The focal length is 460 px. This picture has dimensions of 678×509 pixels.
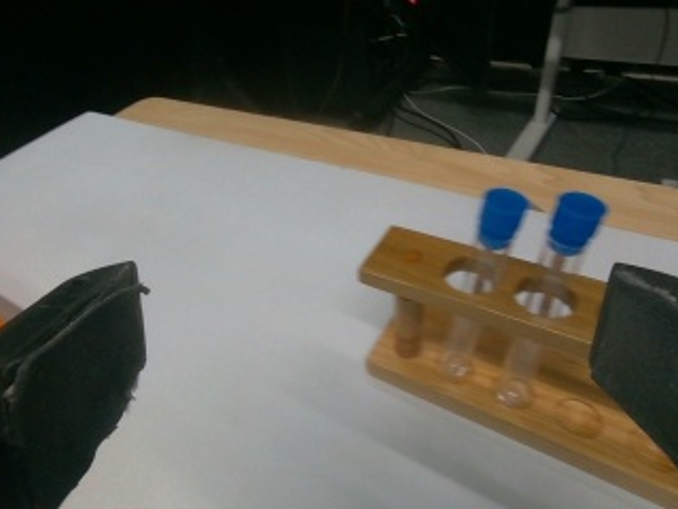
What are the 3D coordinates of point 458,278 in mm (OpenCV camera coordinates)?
(52, 11, 202)

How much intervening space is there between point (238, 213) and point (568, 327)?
287 mm

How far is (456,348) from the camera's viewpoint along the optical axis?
0.230 meters

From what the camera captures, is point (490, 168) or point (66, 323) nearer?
point (66, 323)

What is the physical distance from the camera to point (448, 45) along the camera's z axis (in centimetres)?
192.0

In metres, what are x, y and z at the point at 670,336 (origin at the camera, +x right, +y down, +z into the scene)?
(0.050, 0.012, 0.071)

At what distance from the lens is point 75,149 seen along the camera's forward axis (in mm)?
525

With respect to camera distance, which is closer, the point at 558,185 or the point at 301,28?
the point at 558,185

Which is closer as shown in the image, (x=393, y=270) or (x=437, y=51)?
(x=393, y=270)

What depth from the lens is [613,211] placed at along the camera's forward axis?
37.9cm

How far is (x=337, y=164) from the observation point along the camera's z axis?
478 millimetres

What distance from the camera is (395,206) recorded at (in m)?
0.378

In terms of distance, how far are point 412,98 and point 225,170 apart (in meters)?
1.692

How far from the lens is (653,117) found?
5.373ft

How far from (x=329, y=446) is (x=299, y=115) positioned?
157.2 cm

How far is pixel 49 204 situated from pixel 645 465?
0.501 metres

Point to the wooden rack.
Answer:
(507, 350)

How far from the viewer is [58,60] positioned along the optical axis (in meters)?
1.120
